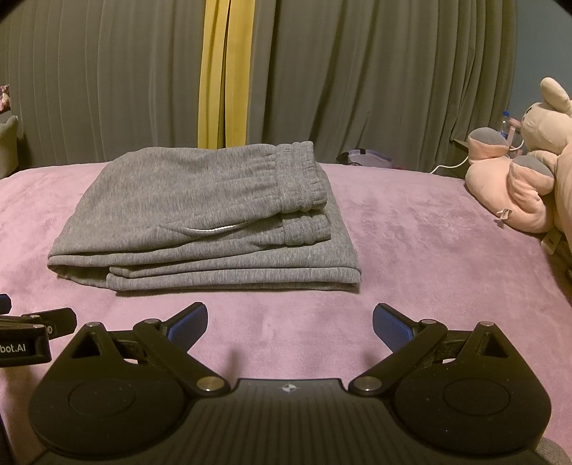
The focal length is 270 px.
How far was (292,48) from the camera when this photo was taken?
3.329 feet

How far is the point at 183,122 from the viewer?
3.754ft

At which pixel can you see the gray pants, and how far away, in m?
[200, 222], 0.257 m

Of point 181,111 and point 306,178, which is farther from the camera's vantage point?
point 181,111

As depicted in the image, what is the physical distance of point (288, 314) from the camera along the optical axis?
25.1cm

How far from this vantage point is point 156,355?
0.064m

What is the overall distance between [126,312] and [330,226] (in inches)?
9.81

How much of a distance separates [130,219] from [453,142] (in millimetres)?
1779

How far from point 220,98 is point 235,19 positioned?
413 mm

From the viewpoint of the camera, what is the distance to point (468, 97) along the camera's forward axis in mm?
1224

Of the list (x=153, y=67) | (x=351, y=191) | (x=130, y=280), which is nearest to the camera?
(x=130, y=280)

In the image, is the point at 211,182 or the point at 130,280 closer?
the point at 130,280

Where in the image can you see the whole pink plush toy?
[526, 179]

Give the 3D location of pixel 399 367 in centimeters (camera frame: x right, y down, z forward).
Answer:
(2.8, 3.3, 6.1)

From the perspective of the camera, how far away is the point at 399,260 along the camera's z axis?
352mm

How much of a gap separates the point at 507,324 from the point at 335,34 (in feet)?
4.411

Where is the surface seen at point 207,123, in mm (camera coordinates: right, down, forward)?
(-417, -578, 1158)

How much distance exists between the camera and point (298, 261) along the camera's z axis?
0.273m

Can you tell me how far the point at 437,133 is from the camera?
1368mm
